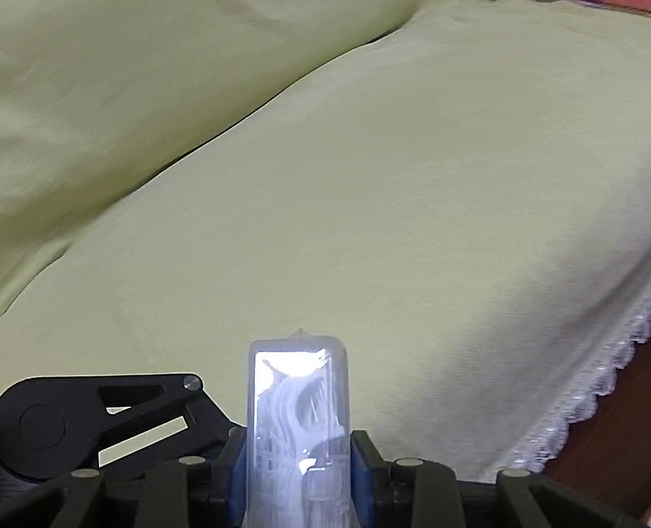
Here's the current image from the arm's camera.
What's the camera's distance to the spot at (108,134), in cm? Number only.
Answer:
68.4
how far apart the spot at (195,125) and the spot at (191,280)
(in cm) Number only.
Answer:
36.3
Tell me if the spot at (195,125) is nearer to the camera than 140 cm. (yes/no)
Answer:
yes
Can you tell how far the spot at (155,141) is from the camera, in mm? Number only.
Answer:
728
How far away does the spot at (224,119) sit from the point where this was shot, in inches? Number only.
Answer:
30.3
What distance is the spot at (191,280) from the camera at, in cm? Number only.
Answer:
48.8
